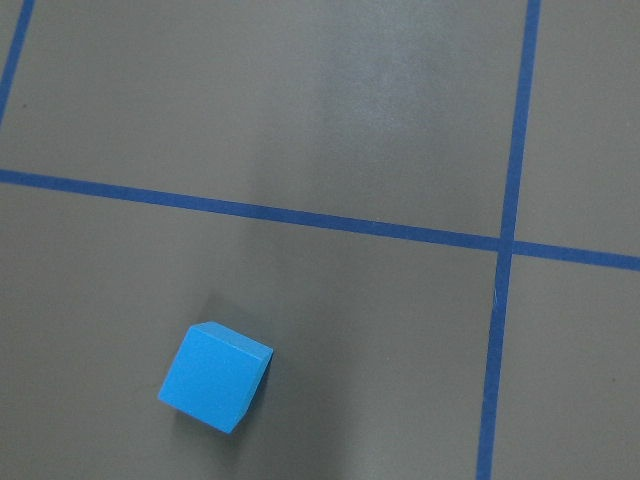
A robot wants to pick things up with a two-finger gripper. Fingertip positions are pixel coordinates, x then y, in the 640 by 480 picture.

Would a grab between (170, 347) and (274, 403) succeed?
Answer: Yes

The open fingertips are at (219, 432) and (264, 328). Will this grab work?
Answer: Yes

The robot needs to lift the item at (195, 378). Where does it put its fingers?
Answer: [[174, 347], [272, 395]]

